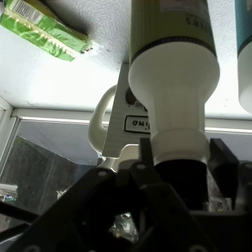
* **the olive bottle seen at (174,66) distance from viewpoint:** 162 mm
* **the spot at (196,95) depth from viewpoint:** 163 mm
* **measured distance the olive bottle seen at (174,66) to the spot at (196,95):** 23 mm
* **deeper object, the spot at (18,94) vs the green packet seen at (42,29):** the spot at (18,94)
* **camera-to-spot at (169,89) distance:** 162 mm
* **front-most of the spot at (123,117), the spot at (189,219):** the spot at (189,219)
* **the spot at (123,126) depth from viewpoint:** 396 mm
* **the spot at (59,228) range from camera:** 86 mm
